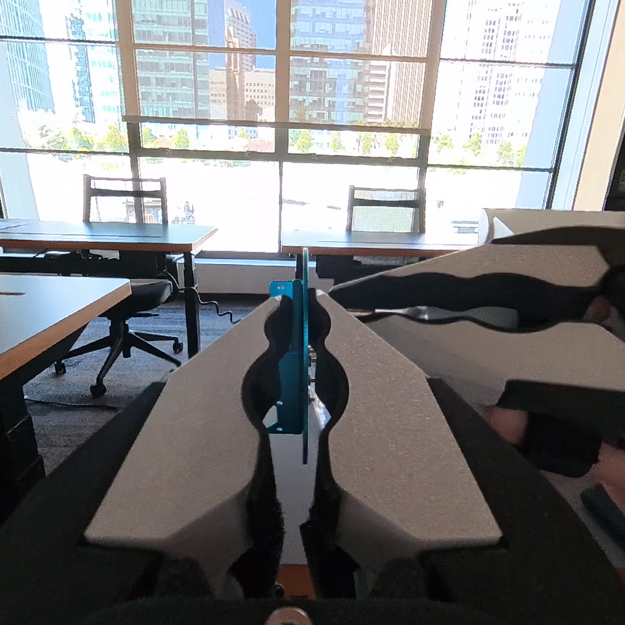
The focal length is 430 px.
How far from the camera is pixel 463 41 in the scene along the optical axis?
3582mm

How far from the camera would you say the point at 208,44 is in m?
3.47

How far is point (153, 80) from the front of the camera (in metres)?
3.51

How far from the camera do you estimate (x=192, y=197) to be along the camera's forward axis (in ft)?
12.45

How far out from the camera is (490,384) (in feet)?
0.44

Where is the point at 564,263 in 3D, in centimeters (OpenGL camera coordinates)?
(9.1, 1.7, -16.0)

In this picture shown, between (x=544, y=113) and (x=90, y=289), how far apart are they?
4.13m

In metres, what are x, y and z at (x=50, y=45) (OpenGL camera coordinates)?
(-2.048, 2.068, -3.413)

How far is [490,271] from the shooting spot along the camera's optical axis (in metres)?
0.16

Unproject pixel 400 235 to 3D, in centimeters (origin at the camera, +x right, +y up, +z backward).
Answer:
(43.4, 38.2, -218.7)

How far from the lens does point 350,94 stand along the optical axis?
143.17 inches

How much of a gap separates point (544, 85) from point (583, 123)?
0.47 m

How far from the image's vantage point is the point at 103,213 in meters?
3.71

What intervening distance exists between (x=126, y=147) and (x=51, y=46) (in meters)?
0.87

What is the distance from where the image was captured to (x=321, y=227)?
3930 millimetres

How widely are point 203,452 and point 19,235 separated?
198.4 centimetres

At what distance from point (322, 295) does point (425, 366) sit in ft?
0.15

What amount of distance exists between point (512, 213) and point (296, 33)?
10.912ft
